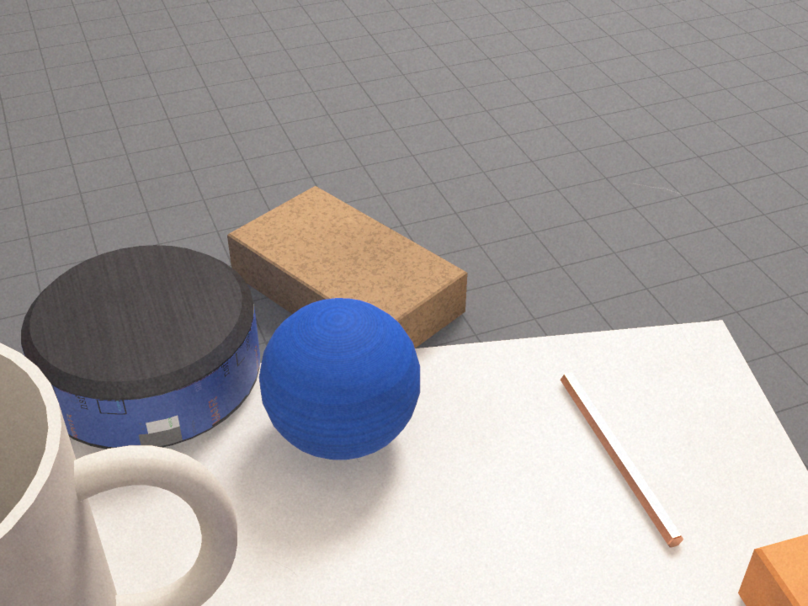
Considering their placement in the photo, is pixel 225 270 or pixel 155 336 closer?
pixel 155 336

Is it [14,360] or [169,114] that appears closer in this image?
[14,360]

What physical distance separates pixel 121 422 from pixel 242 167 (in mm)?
195

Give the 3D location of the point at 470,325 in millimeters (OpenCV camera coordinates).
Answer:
(27, 9, 429)

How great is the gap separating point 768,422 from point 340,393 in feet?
0.546

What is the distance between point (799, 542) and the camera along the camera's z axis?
0.314 meters

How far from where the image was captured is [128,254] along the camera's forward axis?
0.406 m

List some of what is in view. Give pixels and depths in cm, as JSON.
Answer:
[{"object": "can", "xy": [145, 345], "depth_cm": 36.6}, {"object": "box", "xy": [346, 263], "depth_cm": 42.2}]

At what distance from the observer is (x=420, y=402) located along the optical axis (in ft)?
1.293

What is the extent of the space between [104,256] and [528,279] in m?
0.178

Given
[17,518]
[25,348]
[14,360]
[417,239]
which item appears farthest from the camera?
[417,239]

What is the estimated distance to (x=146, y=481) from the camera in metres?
0.256

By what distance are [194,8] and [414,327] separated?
0.348 metres

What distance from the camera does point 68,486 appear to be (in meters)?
0.246

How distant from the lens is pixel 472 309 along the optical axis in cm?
43.7

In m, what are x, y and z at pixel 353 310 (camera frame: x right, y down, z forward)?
(-0.017, 0.003, 0.349)

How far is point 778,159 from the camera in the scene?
1.728ft

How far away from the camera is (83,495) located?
254mm
